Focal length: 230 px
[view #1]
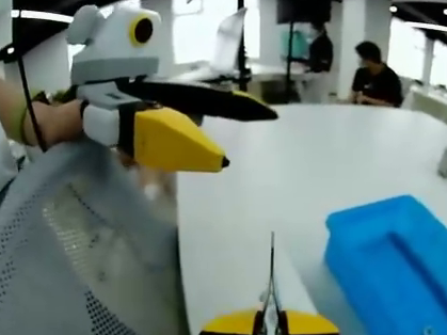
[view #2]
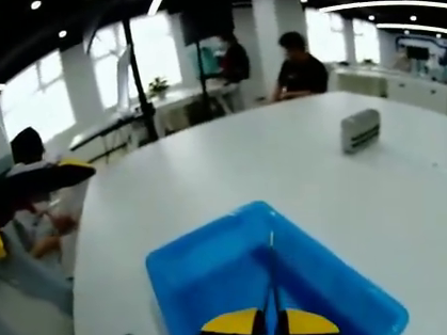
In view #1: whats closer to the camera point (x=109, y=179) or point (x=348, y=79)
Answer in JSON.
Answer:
{"value": "point (x=109, y=179)"}
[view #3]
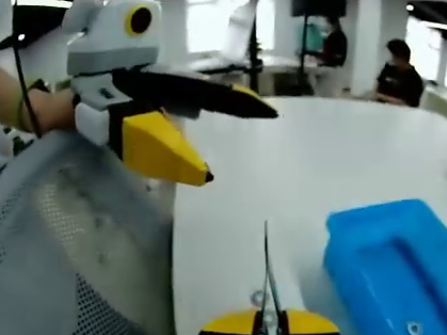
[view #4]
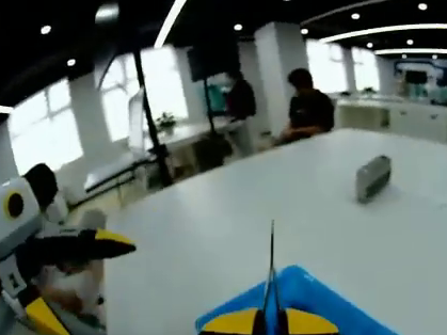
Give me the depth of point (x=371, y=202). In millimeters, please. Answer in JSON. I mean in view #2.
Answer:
{"value_mm": 245}
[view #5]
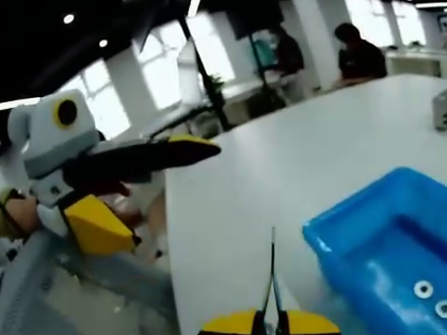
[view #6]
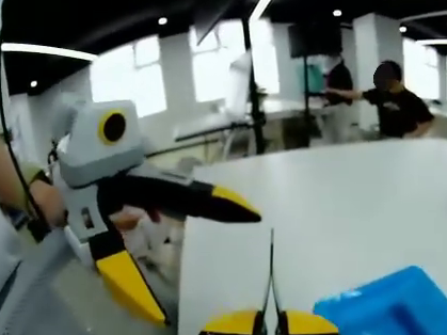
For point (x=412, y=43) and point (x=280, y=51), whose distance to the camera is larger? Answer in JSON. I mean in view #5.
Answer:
{"value": "point (x=412, y=43)"}
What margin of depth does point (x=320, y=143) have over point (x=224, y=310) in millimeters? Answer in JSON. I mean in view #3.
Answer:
{"value_mm": 249}
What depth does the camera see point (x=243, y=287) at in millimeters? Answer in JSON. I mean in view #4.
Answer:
{"value_mm": 266}
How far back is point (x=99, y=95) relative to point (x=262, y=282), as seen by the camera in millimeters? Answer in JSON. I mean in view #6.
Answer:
{"value_mm": 3489}
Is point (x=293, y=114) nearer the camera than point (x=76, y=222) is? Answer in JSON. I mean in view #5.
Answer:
{"value": false}
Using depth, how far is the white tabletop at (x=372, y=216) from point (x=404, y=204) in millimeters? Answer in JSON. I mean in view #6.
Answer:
{"value_mm": 91}
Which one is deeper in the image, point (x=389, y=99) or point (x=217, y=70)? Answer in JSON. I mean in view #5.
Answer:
{"value": "point (x=217, y=70)"}
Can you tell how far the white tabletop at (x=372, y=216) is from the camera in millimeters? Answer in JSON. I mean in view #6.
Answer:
{"value_mm": 319}
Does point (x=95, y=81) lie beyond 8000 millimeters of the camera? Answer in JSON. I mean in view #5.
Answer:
{"value": false}
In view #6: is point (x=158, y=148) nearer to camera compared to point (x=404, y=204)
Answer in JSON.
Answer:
{"value": false}
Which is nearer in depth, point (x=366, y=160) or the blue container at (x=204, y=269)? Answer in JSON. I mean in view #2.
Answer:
{"value": "blue container at (x=204, y=269)"}
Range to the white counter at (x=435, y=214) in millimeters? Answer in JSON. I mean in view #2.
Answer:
{"value_mm": 186}
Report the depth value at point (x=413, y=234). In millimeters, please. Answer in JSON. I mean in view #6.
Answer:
{"value_mm": 248}
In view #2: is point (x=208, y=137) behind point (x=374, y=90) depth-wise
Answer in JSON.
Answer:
{"value": false}
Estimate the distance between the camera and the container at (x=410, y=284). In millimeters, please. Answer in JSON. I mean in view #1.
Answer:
{"value_mm": 140}
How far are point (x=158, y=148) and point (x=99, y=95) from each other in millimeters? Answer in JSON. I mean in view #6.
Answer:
{"value_mm": 1644}
